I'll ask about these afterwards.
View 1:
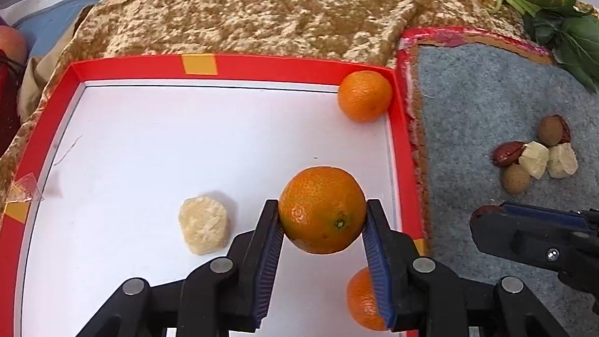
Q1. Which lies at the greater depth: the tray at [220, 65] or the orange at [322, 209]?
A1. the tray

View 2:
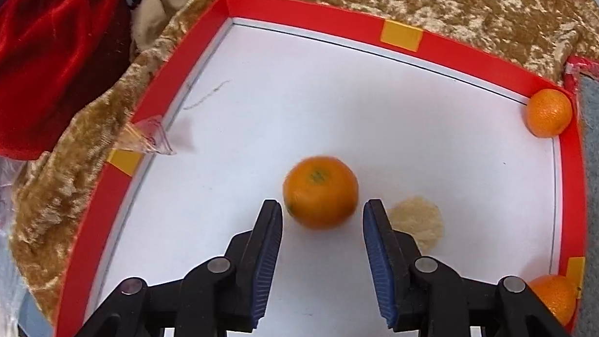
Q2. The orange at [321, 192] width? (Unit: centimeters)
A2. 3 centimeters

